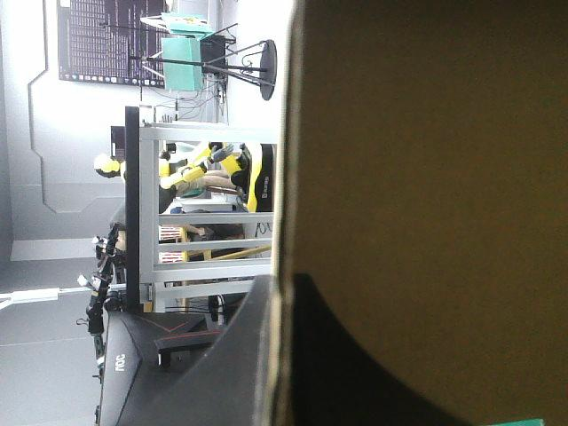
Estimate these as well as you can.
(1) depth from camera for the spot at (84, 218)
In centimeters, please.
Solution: About 492.0 centimeters
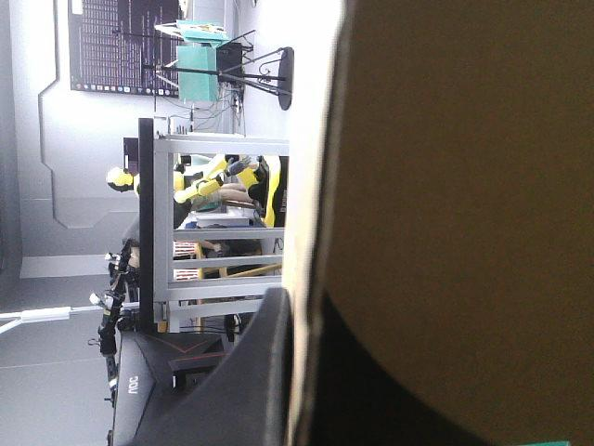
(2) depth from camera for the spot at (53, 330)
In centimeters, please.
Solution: About 386.7 centimeters
